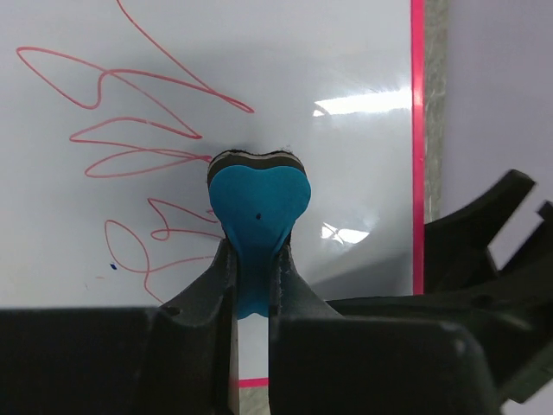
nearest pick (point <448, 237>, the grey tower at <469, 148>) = no grey tower visible
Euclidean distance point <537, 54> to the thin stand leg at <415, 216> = no thin stand leg in this image
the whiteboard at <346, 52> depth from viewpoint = 158 mm
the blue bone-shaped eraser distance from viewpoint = 116 mm
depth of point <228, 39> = 158 mm
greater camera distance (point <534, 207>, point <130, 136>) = point <534, 207>
